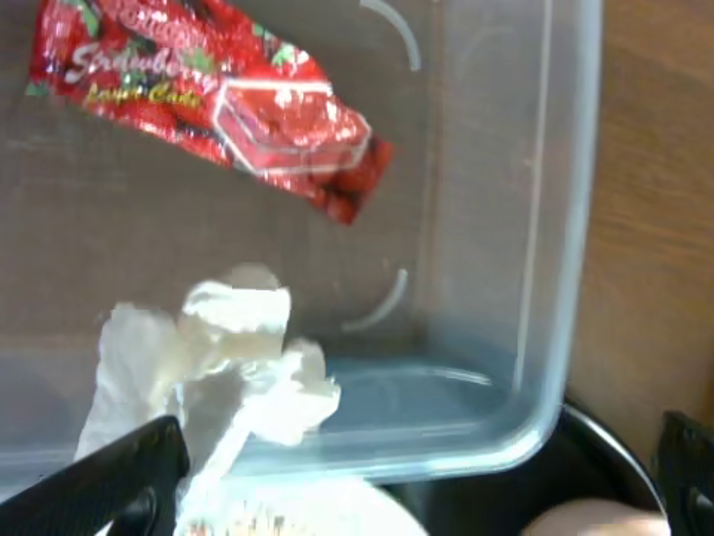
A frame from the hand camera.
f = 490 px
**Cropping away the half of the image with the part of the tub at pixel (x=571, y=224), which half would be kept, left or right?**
left

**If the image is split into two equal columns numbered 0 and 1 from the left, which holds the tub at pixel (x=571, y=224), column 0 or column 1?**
column 1

